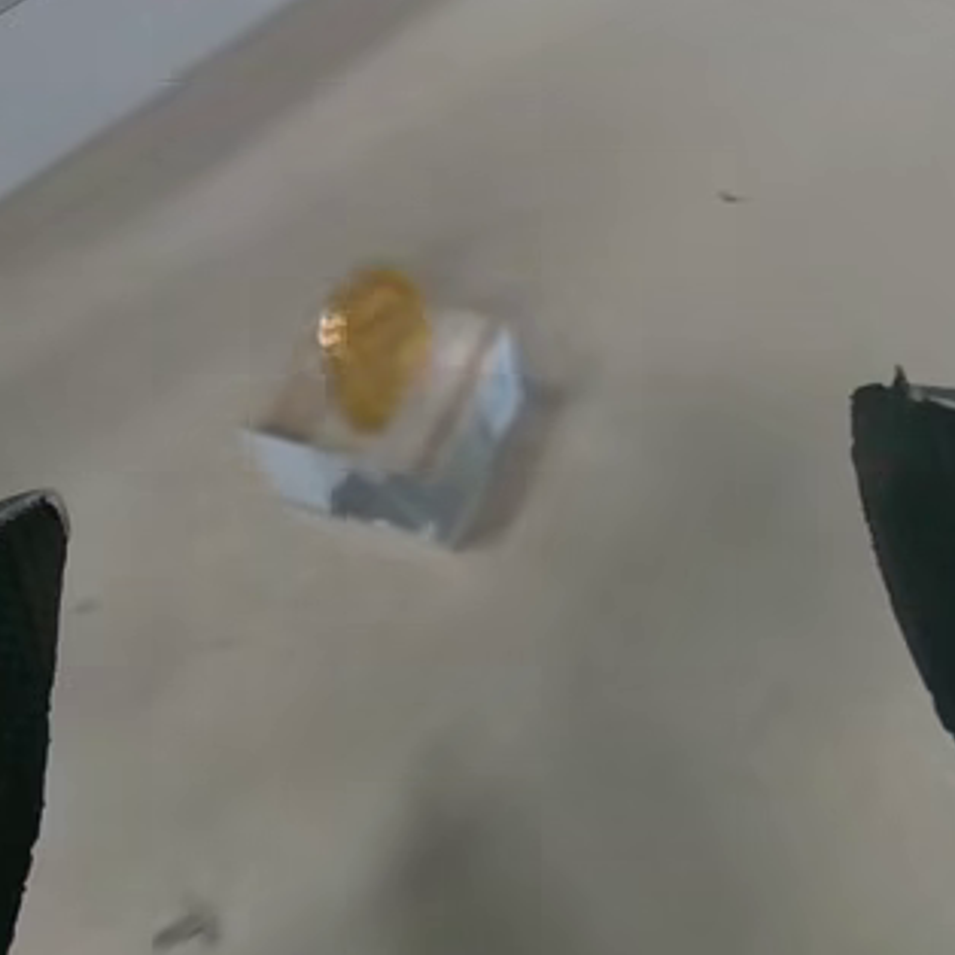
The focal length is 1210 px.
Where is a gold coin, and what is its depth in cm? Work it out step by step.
Location: (378, 333)
Edge pixels: (359, 270), (394, 412)
Span in the image = sqrt((394 - 359)^2 + (412 - 270)^2) = 146 px
Physical span ≈ 2.1 cm
Distance = focal length * physical span / span in the image = 1210 * 2.1 / 146 = 17.4 cm
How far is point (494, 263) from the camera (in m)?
0.212
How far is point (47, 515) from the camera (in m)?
0.101
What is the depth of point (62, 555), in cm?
10.4
